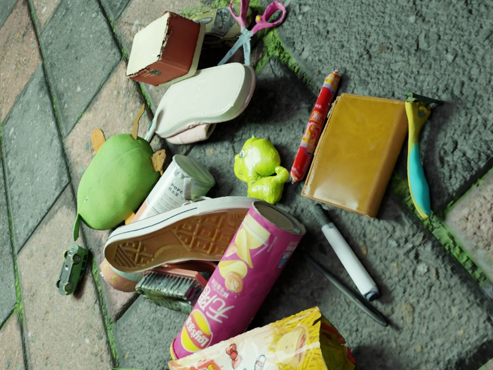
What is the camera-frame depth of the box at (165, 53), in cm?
84.4
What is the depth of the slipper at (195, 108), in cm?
79.9
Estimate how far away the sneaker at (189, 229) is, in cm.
69.4
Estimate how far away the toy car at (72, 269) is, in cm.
94.4
